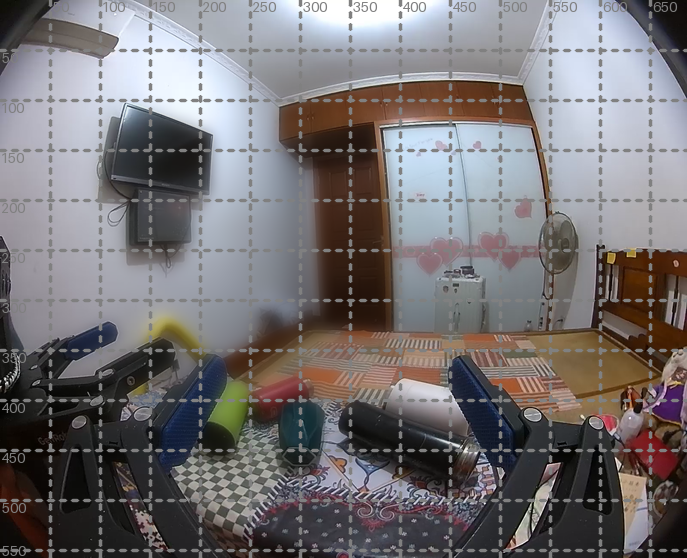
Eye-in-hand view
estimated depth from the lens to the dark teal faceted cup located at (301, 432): 0.32 metres.
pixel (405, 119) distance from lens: 2.04 metres.
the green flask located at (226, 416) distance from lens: 0.35 metres.
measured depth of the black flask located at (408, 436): 0.29 metres.
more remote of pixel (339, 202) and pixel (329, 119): Pixel (339, 202).
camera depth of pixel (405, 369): 1.04 metres.
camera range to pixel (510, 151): 1.78 metres.
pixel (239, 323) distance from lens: 1.97 metres.
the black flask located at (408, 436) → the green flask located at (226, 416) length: 0.27 metres.
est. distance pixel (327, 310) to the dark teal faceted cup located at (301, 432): 2.94 metres.
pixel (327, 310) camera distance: 3.26 metres.
